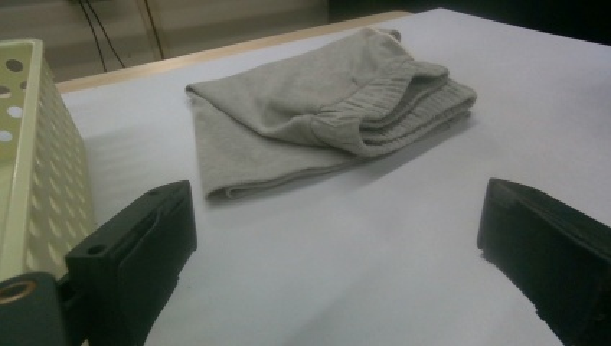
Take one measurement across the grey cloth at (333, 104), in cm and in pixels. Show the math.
Physical size ~ 21.6 cm
Edge pixels: (198, 148), (445, 69)
Apparent size = sqrt((445 - 198)**2 + (148 - 69)**2) = 259 px
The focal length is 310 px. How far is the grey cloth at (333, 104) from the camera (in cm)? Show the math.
Depth = focal length * physical size / apparent size = 310 * 21.6 / 259 = 25.9 cm
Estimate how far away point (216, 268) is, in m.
0.17
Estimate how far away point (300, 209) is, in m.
0.20
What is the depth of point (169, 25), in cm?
132.6
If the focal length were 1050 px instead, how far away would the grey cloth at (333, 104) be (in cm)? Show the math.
Depth = focal length * physical size / apparent size = 1050 * 21.6 / 259 = 87.6 cm
